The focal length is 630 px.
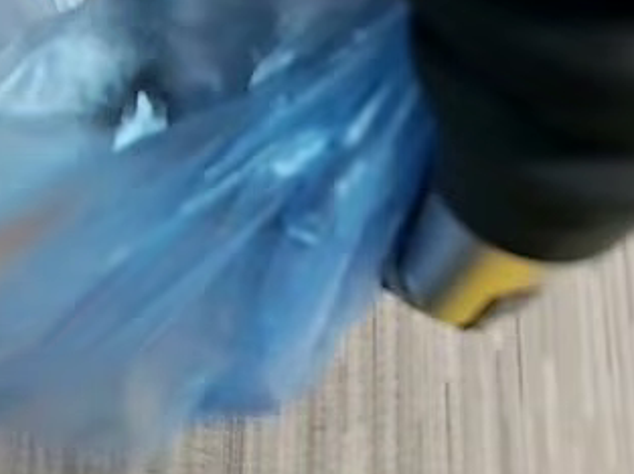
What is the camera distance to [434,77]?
0.232 ft

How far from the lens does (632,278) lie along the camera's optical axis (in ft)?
3.478

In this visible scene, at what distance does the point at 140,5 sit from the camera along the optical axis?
0.110 m

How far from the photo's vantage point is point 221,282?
0.324 ft

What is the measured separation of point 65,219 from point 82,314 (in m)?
0.015

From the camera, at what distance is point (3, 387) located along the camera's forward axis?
0.107 meters

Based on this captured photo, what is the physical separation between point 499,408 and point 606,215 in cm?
84.2

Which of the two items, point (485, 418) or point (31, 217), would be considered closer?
point (31, 217)

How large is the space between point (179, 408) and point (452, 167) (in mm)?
61

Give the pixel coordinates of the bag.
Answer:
(73,238)

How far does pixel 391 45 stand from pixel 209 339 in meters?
0.054

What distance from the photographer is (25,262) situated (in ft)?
0.339

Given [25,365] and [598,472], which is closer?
[25,365]

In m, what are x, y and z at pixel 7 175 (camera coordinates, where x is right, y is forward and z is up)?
(-0.051, 0.107, 0.010)

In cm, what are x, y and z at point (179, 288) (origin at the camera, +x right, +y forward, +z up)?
(-2.1, 9.9, -0.8)

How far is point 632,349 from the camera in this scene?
1.039 m

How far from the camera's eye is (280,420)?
67.4 cm
